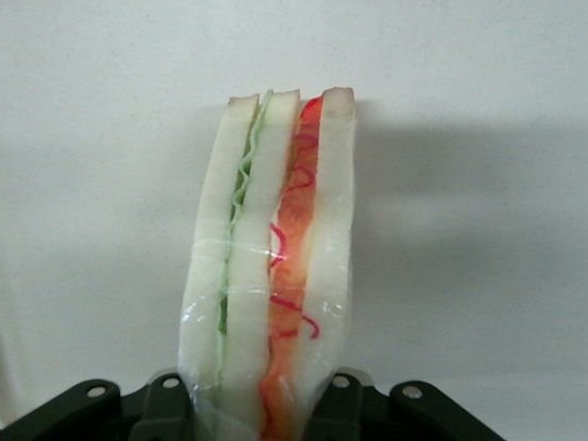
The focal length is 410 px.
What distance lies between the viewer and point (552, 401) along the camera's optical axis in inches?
8.63

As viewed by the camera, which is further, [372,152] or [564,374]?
[564,374]

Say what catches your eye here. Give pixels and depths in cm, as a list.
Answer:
- tray (489,116): 17.3 cm
- sandwich (272,275): 10.9 cm

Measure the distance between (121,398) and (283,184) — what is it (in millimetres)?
70

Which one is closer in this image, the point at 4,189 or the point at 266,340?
the point at 266,340

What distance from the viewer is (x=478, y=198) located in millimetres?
186

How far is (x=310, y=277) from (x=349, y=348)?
0.404 ft

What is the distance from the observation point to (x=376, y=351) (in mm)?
217

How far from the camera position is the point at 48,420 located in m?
0.089

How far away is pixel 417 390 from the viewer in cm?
9.9

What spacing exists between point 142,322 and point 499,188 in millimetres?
191

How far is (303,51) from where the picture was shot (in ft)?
0.559

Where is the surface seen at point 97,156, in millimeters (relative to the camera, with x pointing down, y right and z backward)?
(-30, -92, -192)

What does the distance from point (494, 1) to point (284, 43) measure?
3.32 inches

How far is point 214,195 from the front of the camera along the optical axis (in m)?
0.122

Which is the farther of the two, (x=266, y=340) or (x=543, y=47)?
(x=543, y=47)

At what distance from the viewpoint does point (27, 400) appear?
9.66 inches

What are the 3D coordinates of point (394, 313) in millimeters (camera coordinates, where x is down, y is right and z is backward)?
(47, 51, -208)
